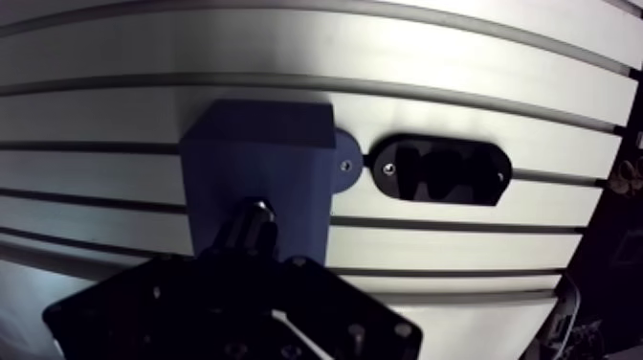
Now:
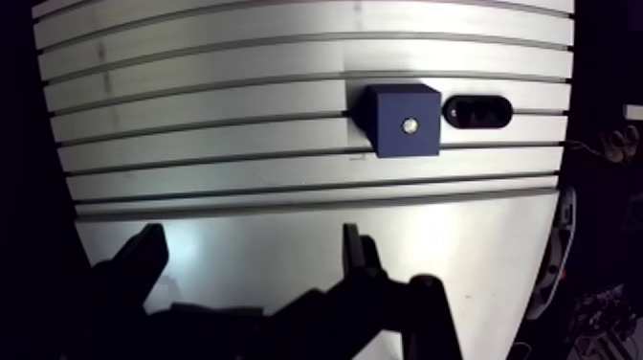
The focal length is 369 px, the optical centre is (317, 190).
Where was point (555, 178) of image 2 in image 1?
[557, 278]
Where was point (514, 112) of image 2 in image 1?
[512, 176]
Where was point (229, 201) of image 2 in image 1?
[49, 248]
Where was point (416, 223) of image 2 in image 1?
hidden
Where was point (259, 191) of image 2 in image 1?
[80, 244]
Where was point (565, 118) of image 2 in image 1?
[598, 191]
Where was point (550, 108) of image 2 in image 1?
[578, 174]
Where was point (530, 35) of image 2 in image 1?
[570, 36]
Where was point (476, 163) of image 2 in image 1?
[424, 253]
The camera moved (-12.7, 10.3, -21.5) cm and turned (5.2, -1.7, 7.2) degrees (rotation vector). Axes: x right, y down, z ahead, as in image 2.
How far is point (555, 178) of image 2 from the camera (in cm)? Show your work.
Same point in image 1: (557, 278)
Lens distortion: too large to triangulate
Depth by eye ≈ 50.5 cm
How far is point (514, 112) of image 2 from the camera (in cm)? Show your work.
Same point in image 1: (512, 176)
Lens distortion: too large to triangulate
Depth by eye ≈ 46.7 cm
